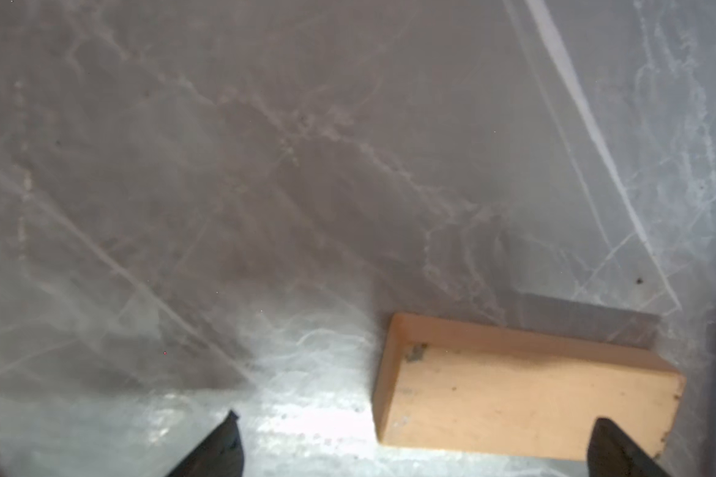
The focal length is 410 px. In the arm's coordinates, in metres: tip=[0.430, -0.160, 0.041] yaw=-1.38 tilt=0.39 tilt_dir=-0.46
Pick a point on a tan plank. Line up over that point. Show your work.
Tan plank: at (475, 388)
Going straight down, the gripper lands at: (409, 411)
Offset right in the image ≈ 0.018 m
Offset up in the image ≈ 0.005 m
Image right, in the arm's axes = (cos(yaw), sin(yaw)) = (cos(-1.38), sin(-1.38)) = (0.190, -0.982)
Image up, in the arm's axes = (-sin(yaw), cos(yaw)) = (0.982, 0.190)
Move = offset right · image right + offset up · image up = 0.018 · (0.190, -0.982) + 0.005 · (0.982, 0.190) = (0.008, -0.017) m
Target = tip + move = (0.430, -0.160) + (0.008, -0.017) = (0.438, -0.177) m
Distance to move = √(0.008² + (-0.017)²) = 0.019 m
Lined up before moving (within 0.02 m)? 0.019 < 0.02, so yes
